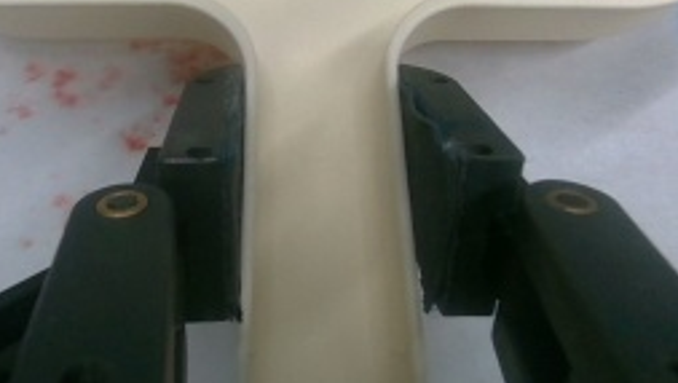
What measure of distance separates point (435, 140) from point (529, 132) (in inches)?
2.14

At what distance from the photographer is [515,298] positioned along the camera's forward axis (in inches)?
2.94

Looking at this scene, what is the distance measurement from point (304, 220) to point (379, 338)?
23 millimetres

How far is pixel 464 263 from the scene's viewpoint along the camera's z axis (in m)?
0.079

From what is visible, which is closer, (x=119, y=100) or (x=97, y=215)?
(x=97, y=215)

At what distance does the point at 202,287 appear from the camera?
0.077 m

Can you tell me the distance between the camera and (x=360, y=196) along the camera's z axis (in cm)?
10.5

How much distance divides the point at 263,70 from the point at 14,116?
0.056m

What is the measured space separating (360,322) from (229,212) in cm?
3.6

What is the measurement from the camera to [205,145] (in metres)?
0.074

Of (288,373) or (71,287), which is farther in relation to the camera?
(288,373)

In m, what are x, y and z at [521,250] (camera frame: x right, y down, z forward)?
(0.022, 0.007, 0.072)

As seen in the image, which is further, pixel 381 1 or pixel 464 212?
pixel 381 1

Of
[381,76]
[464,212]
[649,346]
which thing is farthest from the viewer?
[381,76]

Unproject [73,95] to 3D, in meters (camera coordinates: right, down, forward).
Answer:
(-0.057, -0.021, 0.119)

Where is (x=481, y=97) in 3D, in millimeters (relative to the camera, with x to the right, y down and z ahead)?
(30, -20, 126)

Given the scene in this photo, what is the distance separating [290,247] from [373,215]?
0.61 inches

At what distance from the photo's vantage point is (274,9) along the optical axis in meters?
0.109

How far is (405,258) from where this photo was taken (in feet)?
0.317

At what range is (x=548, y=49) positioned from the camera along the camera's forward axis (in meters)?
0.131

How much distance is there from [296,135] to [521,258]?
1.89 inches

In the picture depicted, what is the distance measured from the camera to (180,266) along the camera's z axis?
0.068m

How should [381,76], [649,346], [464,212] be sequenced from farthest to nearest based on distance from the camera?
[381,76]
[464,212]
[649,346]
